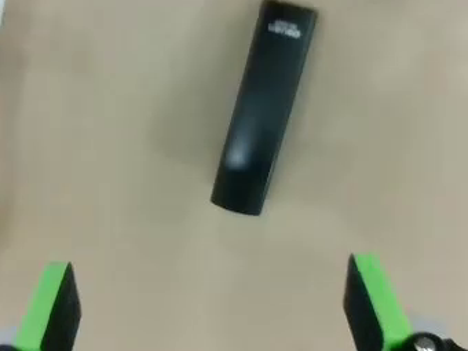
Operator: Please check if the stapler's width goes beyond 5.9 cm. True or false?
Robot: False.
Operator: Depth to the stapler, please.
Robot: ~24.7 cm.
